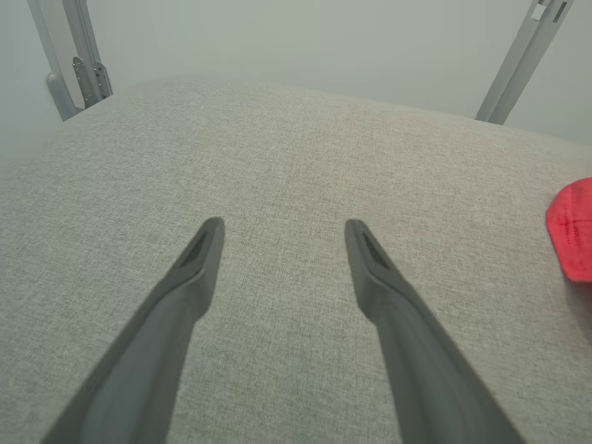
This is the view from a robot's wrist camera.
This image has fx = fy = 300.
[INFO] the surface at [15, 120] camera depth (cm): 58
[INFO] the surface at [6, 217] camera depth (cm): 20
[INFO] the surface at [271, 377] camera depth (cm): 15
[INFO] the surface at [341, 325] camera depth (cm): 17
